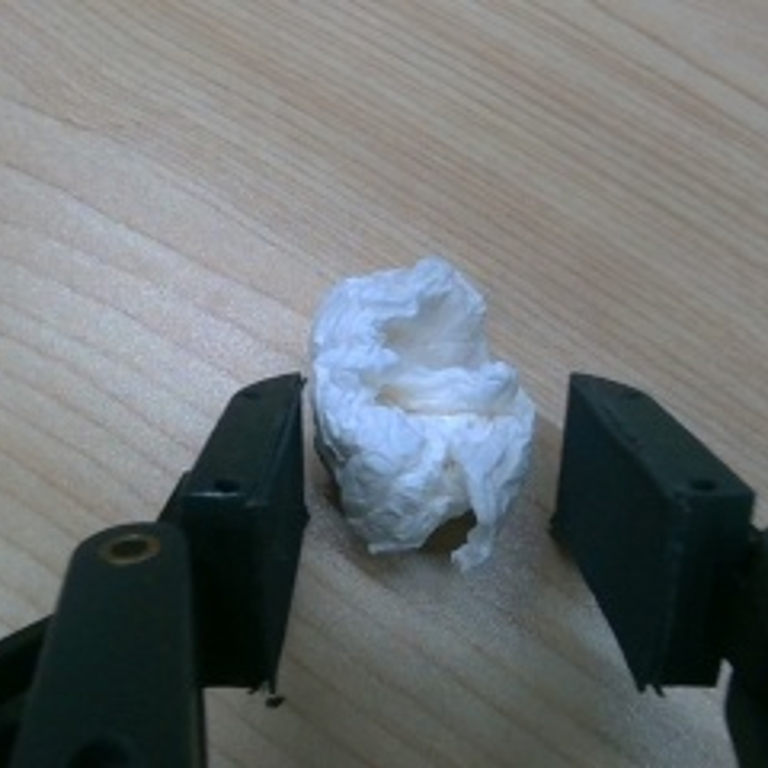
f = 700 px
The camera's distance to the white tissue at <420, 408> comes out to eight centimetres.
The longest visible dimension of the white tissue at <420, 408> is four centimetres.
